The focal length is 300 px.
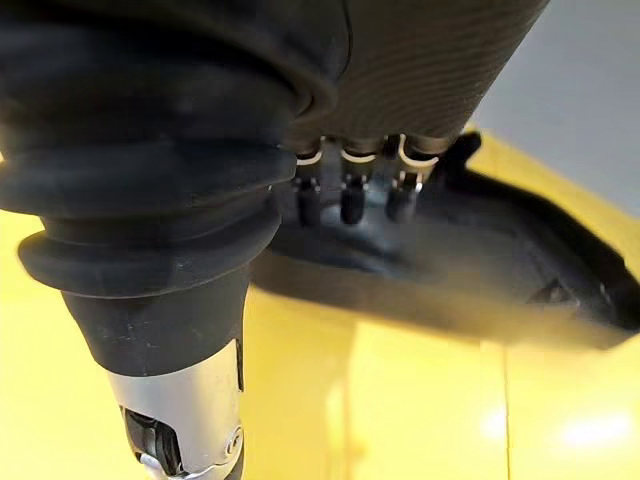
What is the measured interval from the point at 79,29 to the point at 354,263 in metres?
0.148

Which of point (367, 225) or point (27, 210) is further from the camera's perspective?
point (367, 225)

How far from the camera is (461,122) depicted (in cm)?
8.8

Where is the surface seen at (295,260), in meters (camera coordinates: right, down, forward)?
(-0.009, 0.004, 0.163)

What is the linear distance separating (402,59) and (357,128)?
1.04 inches

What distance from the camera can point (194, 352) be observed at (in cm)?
6.4

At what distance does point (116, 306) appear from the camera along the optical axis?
5.4 centimetres

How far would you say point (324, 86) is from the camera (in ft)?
0.205

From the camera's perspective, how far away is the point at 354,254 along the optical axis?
0.170 m

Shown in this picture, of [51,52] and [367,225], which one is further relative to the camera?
[367,225]

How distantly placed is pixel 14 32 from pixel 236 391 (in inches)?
3.15

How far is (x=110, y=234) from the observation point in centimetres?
4.8

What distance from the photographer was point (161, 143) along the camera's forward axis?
45mm

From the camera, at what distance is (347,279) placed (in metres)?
0.167

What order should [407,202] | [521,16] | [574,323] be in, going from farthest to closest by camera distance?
[574,323] > [407,202] > [521,16]

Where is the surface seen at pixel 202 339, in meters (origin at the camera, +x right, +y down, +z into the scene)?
(-0.023, 0.018, 0.064)

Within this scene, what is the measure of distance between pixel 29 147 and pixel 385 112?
75 millimetres

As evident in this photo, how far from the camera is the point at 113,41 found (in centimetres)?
3.7

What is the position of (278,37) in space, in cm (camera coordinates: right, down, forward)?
(-0.5, -3.3, 4.7)

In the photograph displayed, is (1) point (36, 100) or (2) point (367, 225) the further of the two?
(2) point (367, 225)

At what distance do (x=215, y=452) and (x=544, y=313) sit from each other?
0.209 m

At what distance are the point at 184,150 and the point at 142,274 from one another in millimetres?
21

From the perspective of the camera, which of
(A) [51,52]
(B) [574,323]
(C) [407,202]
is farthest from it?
(B) [574,323]
